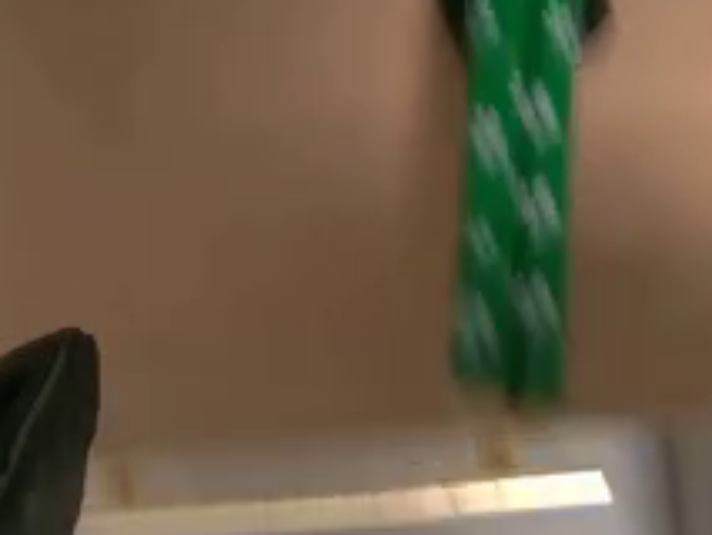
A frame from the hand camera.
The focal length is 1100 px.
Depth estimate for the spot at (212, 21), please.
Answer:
Approx. 176 millimeters.
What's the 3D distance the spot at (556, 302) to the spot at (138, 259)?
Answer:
Approx. 63 millimeters.
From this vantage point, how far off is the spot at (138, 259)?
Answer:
Approx. 169 millimeters.
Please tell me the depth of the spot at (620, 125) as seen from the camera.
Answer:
Approx. 172 millimeters.
